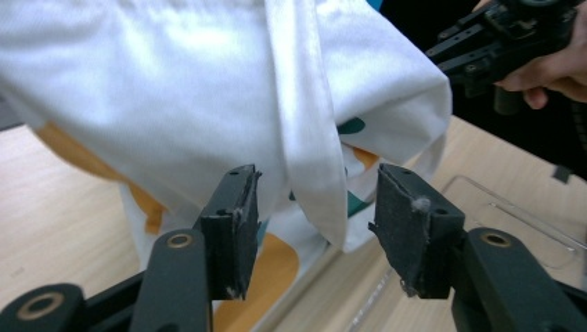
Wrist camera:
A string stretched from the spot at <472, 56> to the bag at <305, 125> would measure 19.2 centimetres.
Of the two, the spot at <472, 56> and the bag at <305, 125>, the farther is the spot at <472, 56>.
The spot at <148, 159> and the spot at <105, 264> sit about 17.0 centimetres from each other.
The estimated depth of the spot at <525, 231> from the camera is 37.3 centimetres.
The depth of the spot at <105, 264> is 26.6 centimetres.
